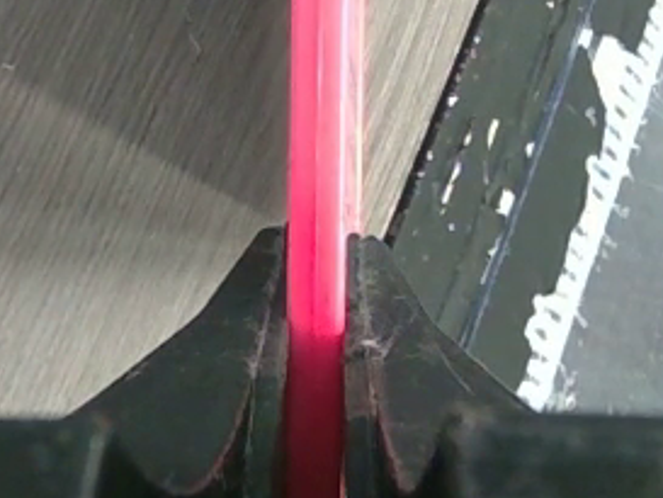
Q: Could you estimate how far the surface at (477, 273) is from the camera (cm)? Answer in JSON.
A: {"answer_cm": 47.9}
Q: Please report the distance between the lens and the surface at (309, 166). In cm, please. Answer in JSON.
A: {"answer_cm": 10.5}
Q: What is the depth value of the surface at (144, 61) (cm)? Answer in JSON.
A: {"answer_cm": 36.1}
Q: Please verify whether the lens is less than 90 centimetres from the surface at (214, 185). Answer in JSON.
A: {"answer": true}
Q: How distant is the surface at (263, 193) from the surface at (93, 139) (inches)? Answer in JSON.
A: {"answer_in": 2.9}
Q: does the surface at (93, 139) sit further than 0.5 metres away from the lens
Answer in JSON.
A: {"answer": false}
